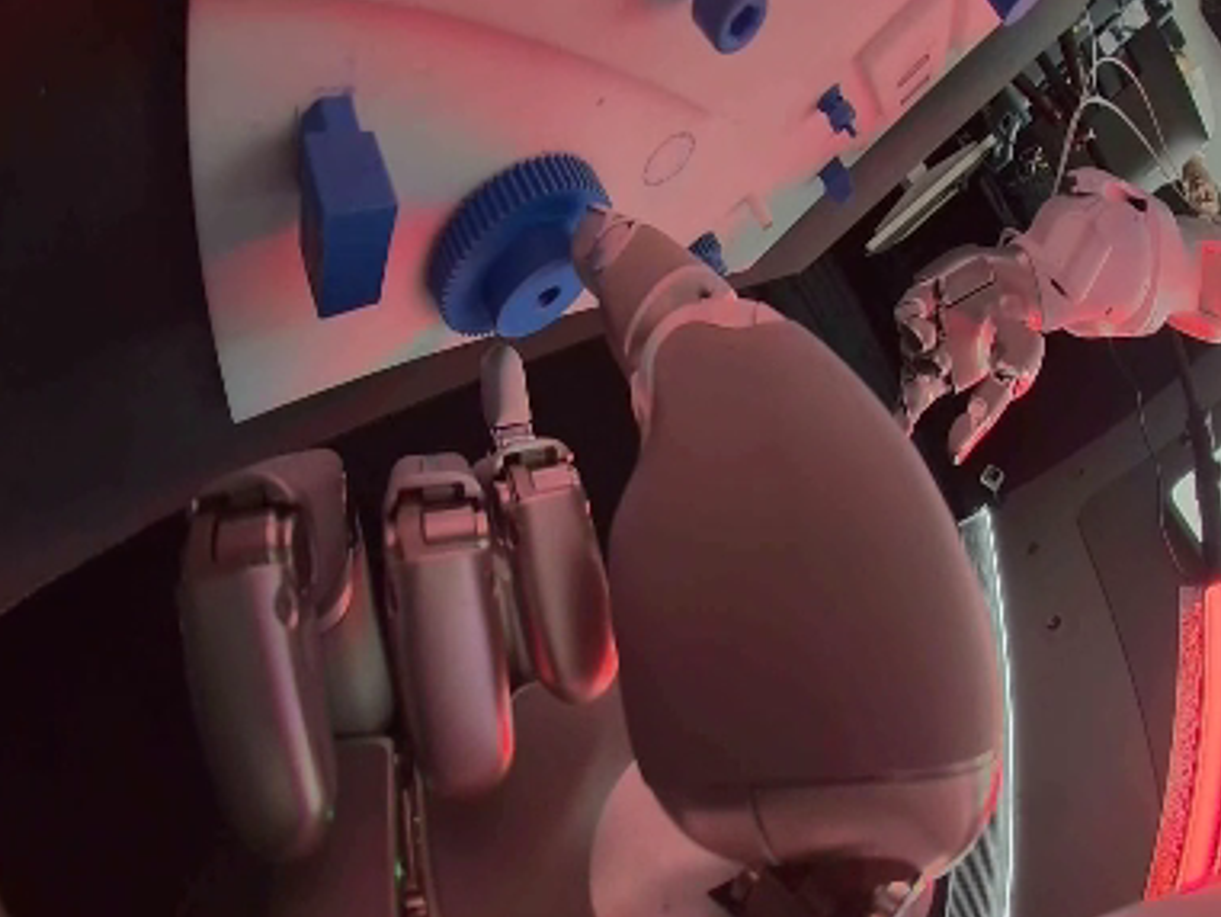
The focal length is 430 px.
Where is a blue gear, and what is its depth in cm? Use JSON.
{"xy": [501, 267], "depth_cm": 11.7}
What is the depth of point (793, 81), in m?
0.153
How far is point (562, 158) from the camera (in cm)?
11.5
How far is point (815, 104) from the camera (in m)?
0.181
